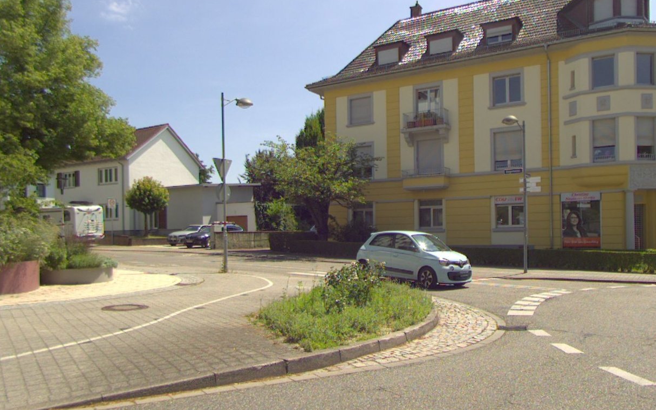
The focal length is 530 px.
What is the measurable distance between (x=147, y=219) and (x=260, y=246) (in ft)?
53.1

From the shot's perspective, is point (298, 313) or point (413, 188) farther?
point (413, 188)

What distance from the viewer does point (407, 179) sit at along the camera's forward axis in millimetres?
30998

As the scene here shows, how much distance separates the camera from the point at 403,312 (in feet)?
27.4

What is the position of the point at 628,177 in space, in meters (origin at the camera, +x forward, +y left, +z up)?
(25.43, -14.64, 1.31)

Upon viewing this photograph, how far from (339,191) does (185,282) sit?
52.8 ft

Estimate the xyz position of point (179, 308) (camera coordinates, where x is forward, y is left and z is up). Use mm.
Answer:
(8821, 2445, -1652)

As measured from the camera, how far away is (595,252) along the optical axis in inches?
832

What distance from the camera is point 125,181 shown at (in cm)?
4553

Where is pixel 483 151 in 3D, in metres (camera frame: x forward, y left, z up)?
(29.67, -8.71, 2.88)

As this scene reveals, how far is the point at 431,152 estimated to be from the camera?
31515 mm

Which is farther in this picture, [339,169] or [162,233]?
[162,233]

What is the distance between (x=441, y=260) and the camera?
14481 mm

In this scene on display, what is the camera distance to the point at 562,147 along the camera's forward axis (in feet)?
90.2

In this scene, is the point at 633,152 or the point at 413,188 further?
the point at 413,188

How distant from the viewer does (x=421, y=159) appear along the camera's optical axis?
3183 centimetres

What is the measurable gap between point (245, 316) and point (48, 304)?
11.9 ft

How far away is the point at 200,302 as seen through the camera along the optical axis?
9.56m

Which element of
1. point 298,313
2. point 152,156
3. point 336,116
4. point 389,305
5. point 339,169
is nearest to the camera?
point 298,313

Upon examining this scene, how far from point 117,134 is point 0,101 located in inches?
206

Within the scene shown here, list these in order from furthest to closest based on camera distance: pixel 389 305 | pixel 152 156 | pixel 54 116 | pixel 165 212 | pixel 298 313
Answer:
pixel 152 156 > pixel 165 212 > pixel 54 116 > pixel 389 305 > pixel 298 313

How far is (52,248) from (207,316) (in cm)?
660

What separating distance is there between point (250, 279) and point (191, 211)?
29.8 metres
